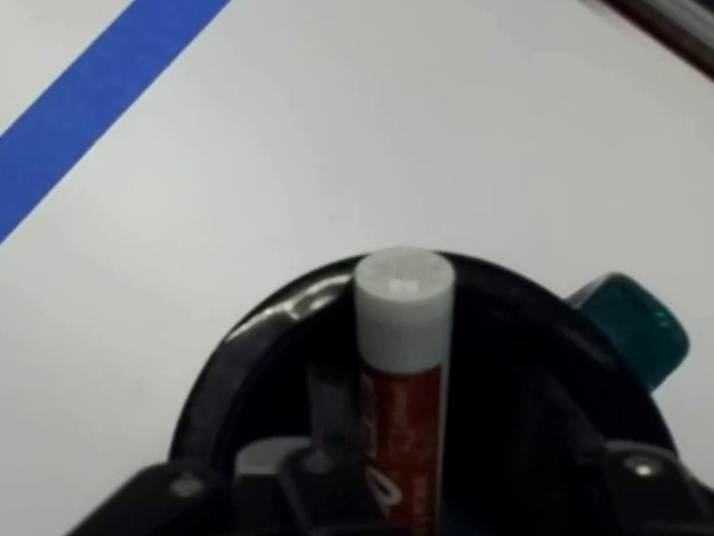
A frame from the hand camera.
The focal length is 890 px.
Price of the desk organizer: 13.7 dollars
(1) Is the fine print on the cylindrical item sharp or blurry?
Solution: Blurry
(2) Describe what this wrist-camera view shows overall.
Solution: A round black container sits on a white surface, with a red and white cylindrical item standing upright in it. A blue strip crosses the upper left corner, and a teal object sits beside the container on the right. Dark gripper parts show along the bottom edge.
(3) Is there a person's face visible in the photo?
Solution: No, there isn't.
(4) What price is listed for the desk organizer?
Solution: 13.7 dollars
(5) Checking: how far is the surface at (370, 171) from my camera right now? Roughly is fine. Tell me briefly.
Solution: 29 centimetres.
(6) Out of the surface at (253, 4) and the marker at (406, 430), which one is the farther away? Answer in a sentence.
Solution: The surface at (253, 4) is further away.
